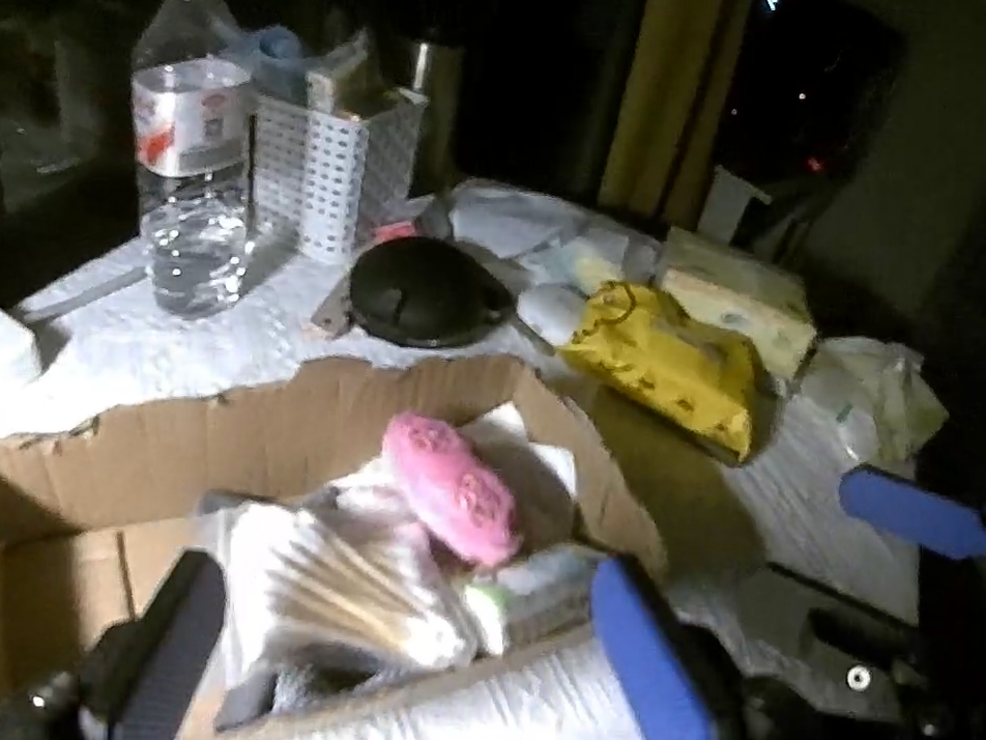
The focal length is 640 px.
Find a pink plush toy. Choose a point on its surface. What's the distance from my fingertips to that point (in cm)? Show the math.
Where the fingertips would meet: pixel (402, 567), depth ≈ 13.1 cm
Pink plush toy: pixel (456, 500), depth ≈ 23.2 cm
Forward = object depth - fingertip depth = 23.2 - 13.1 = 10.1 cm
Right of the fingertips ≈ 2.0 cm
Down from the fingertips ≈ 0.2 cm
Total distance = √(forward² + right² + down²) = √(10.1² + 2.0² + 0.2²) = 10.3 cm
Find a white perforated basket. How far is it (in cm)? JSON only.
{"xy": [335, 169], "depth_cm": 40.5}
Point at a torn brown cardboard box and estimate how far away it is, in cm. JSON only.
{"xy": [46, 480], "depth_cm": 23.2}
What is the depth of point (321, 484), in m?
0.297
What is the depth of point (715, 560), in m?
0.313
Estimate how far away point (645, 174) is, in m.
0.783
